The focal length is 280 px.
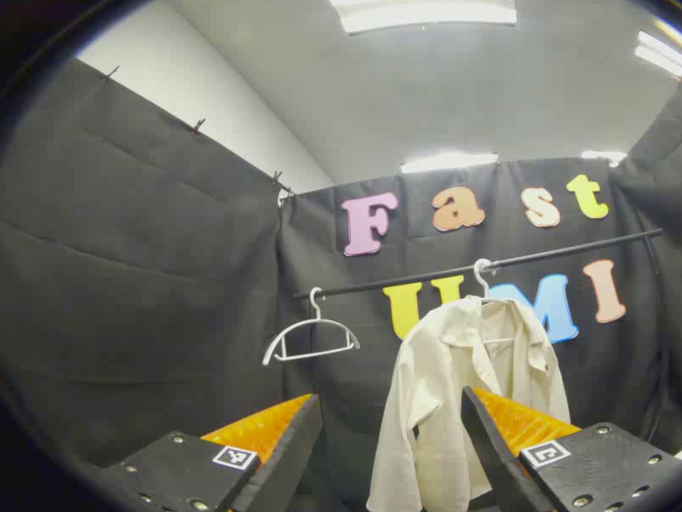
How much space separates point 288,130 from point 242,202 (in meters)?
1.579

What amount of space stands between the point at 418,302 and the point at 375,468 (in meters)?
0.780

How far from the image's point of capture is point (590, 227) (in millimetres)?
830

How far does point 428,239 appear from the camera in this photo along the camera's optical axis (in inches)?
45.59

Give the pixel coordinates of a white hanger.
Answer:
(484,278)

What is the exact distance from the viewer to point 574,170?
0.989 metres

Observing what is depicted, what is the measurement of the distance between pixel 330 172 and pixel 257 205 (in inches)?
77.37

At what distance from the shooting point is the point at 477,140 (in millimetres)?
2162

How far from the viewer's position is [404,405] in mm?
403

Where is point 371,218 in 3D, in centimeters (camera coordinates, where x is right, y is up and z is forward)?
(14.9, 21.2, 133.2)

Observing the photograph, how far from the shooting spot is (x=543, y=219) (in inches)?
37.23

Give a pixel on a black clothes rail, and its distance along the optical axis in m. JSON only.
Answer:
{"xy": [564, 251], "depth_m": 0.465}

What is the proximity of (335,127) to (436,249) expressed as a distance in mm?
1941

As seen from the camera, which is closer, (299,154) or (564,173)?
(564,173)

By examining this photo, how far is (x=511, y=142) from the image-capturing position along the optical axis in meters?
2.060

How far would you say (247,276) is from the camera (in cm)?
116.1

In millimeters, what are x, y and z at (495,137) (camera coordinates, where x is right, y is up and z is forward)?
(1407, 1311, 2057)

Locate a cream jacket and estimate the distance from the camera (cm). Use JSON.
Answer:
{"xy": [438, 411], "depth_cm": 40.6}

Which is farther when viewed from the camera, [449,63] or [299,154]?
[299,154]

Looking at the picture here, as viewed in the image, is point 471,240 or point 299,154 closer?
point 471,240
